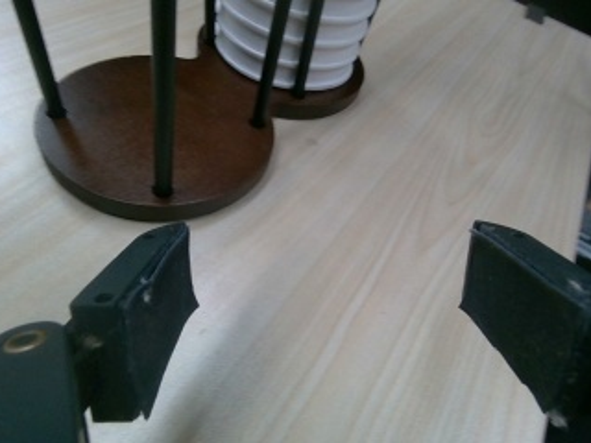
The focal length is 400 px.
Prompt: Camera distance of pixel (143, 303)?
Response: 7.3 centimetres

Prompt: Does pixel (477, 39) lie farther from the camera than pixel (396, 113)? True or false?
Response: true

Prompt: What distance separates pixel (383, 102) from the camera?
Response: 26.5 centimetres

